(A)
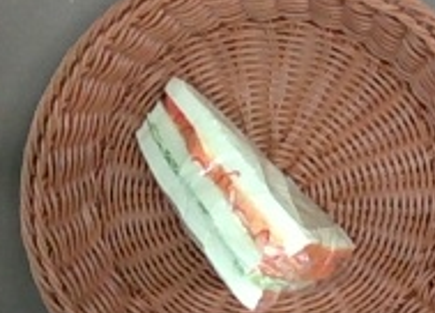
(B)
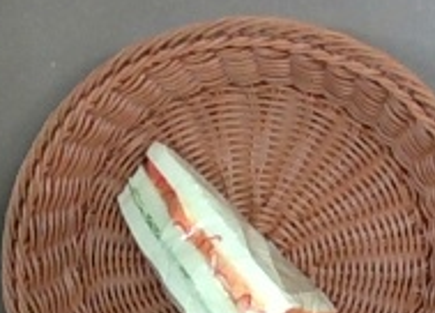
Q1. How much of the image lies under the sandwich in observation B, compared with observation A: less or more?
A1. less

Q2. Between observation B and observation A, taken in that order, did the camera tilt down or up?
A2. down

